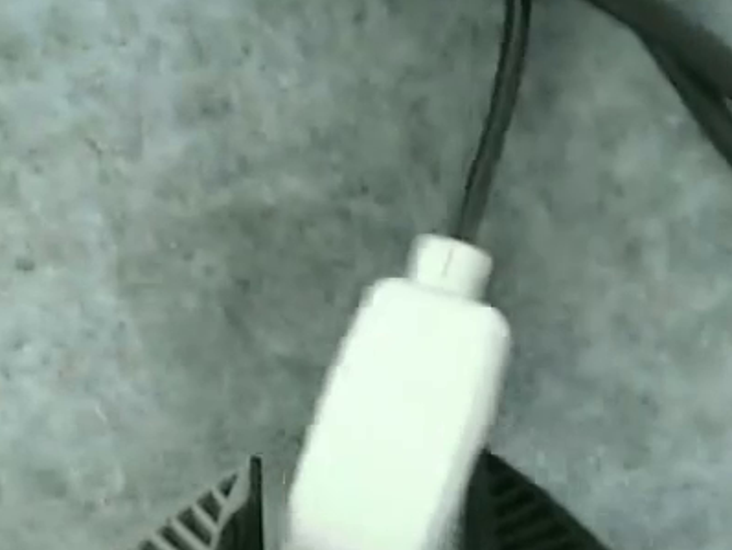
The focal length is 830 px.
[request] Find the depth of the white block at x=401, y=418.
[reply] roughly 109 millimetres
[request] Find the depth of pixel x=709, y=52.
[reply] roughly 124 millimetres
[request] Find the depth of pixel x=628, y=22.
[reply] roughly 123 millimetres
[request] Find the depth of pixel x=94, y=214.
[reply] roughly 123 millimetres
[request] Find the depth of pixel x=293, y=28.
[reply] roughly 124 millimetres
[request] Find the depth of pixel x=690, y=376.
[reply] roughly 138 millimetres
